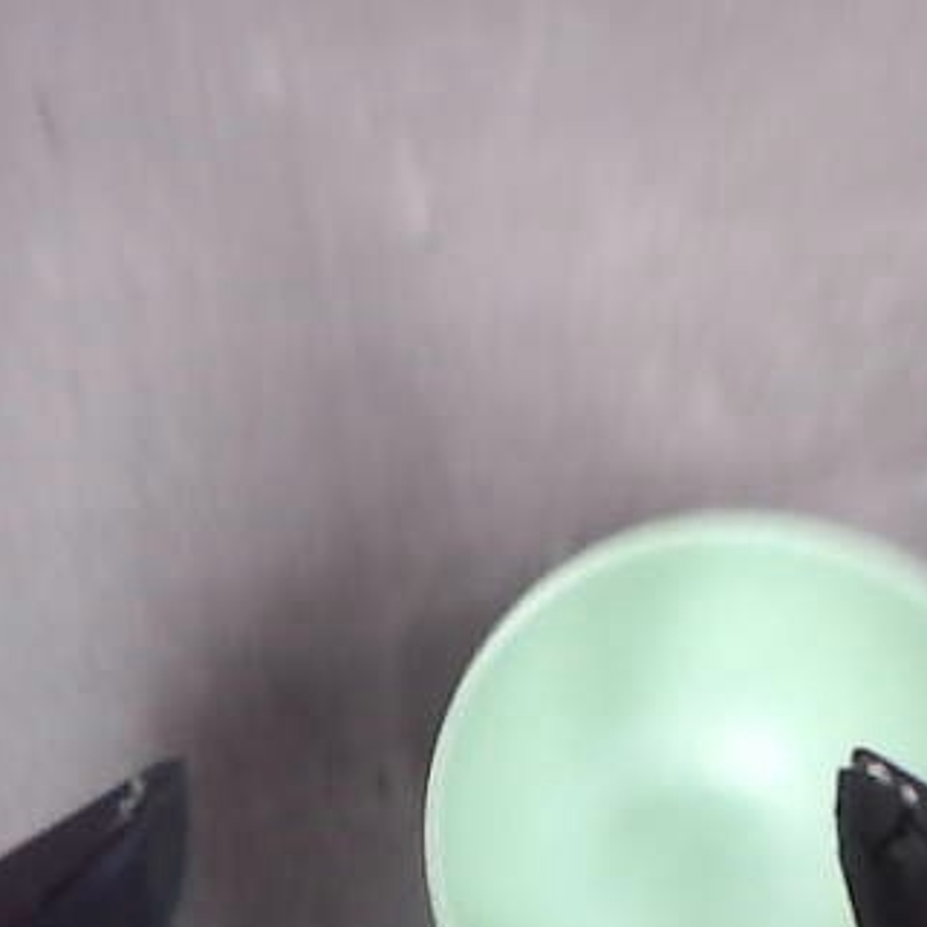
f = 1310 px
Lining up with the green bowl at (755, 838) — what's the left/right and up/down move for the gripper? Measure in centimeters. Count left and down as positive. -> [-6.5, +13.0]
Along the gripper's pointing direction, would the green bowl at (755, 838) lie beyond a 8 cm advance? -> Yes
